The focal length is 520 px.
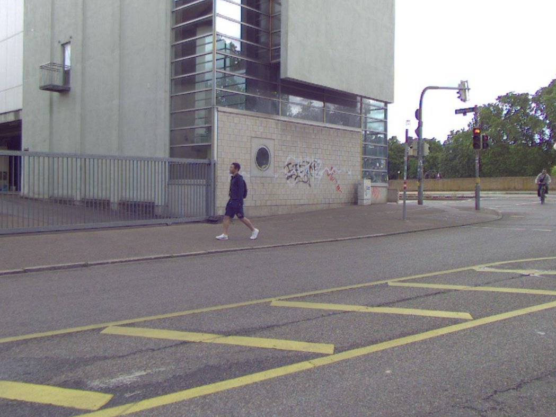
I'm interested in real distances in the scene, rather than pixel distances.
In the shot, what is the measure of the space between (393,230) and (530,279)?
7083 mm

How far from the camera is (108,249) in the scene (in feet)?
33.5

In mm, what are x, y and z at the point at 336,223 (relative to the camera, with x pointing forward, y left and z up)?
(15653, -1685, -425)

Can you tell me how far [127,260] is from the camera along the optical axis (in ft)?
30.1

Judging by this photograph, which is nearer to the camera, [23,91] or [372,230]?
[372,230]

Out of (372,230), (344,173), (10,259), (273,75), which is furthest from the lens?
(344,173)

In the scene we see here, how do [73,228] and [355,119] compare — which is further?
[355,119]

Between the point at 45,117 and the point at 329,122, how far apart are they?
44.6 ft

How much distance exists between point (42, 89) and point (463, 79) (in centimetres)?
2395

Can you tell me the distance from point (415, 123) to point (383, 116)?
181cm

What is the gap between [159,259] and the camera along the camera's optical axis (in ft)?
30.6

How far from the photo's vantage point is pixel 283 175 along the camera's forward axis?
2044 centimetres

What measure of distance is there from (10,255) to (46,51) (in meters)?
18.1

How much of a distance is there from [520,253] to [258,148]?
1150 cm

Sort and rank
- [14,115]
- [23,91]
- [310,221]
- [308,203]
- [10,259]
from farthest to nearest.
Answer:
[14,115]
[23,91]
[308,203]
[310,221]
[10,259]

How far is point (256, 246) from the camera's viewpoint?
11322 mm

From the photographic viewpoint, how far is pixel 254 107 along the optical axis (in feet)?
62.1

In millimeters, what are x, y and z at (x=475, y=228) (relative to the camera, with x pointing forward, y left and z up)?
(14313, -5049, -482)

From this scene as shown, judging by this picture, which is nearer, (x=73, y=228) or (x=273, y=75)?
(x=73, y=228)

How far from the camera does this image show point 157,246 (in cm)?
1080

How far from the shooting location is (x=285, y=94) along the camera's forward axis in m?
20.6

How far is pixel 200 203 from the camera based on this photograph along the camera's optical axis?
1758cm

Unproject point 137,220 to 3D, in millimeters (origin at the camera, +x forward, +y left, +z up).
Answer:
(14875, 4116, -330)
